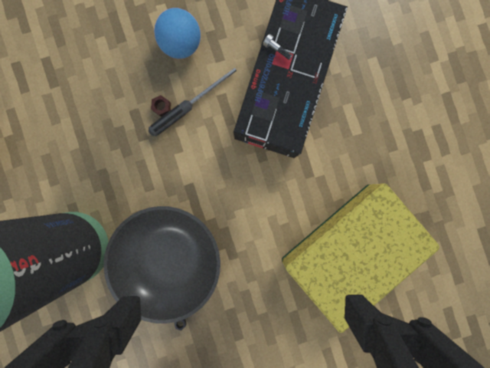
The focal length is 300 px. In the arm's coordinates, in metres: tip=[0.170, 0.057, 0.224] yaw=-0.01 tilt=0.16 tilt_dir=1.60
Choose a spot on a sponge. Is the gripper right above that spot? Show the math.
Sponge: at (360, 252)
Going straight down, the gripper lands at: (243, 246)
Offset right in the image ≈ 0.096 m
Offset up in the image ≈ 0.002 m
Image right, in the arm's axes = (cos(yaw), sin(yaw)) = (cos(-0.01), sin(-0.01)) = (1.000, -0.010)
Image up, in the arm's axes = (-sin(yaw), cos(yaw)) = (0.010, 1.000)
Move = offset right × image right + offset up × image up = 0.096 × (1.000, -0.010) + 0.002 × (0.010, 1.000) = (0.096, 0.001) m
Target = tip + move = (0.170, 0.057) + (0.096, 0.001) = (0.266, 0.058) m
Distance to move = √(0.096² + 0.001²) = 0.096 m
Lined up (within 0.02 m)? 0.096 ≥ 0.02, so no
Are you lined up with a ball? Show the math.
Ball: at (177, 33)
Going straight down, the gripper lands at: (243, 246)
Offset right in the image ≈ -0.055 m
Offset up in the image ≈ 0.182 m
Image right, in the arm's axes = (cos(yaw), sin(yaw)) = (cos(-0.01), sin(-0.01)) = (1.000, -0.010)
Image up, in the arm's axes = (-sin(yaw), cos(yaw)) = (0.010, 1.000)
Move = offset right × image right + offset up × image up = -0.055 × (1.000, -0.010) + 0.182 × (0.010, 1.000) = (-0.053, 0.183) m
Target = tip + move = (0.170, 0.057) + (-0.053, 0.183) = (0.117, 0.240) m
Distance to move = √((-0.053)² + 0.183²) = 0.191 m
Lined up (within 0.02 m)? 0.191 ≥ 0.02, so no
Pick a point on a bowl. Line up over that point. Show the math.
Bowl: at (163, 263)
Going straight down, the gripper lands at: (243, 246)
Offset right in the image ≈ -0.074 m
Offset up in the image ≈ -0.014 m
Image right, in the arm's axes = (cos(yaw), sin(yaw)) = (cos(-0.01), sin(-0.01)) = (1.000, -0.010)
Image up, in the arm's axes = (-sin(yaw), cos(yaw)) = (0.010, 1.000)
Move = offset right × image right + offset up × image up = -0.074 × (1.000, -0.010) + (-0.014) × (0.010, 1.000) = (-0.074, -0.013) m
Target = tip + move = (0.170, 0.057) + (-0.074, -0.013) = (0.096, 0.044) m
Distance to move = √((-0.074)² + (-0.013)²) = 0.075 m
Lined up to begin with (within 0.02 m)? 0.075 ≥ 0.02, so no
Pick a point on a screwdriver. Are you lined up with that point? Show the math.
Screwdriver: at (181, 109)
Going straight down, the gripper lands at: (243, 246)
Offset right in the image ≈ -0.056 m
Offset up in the image ≈ 0.126 m
Image right, in the arm's axes = (cos(yaw), sin(yaw)) = (cos(-0.01), sin(-0.01)) = (1.000, -0.010)
Image up, in the arm's axes = (-sin(yaw), cos(yaw)) = (0.010, 1.000)
Move = offset right × image right + offset up × image up = -0.056 × (1.000, -0.010) + 0.126 × (0.010, 1.000) = (-0.055, 0.127) m
Target = tip + move = (0.170, 0.057) + (-0.055, 0.127) = (0.115, 0.184) m
Distance to move = √((-0.055)² + 0.127²) = 0.138 m
Lined up (within 0.02 m)? 0.138 ≥ 0.02, so no
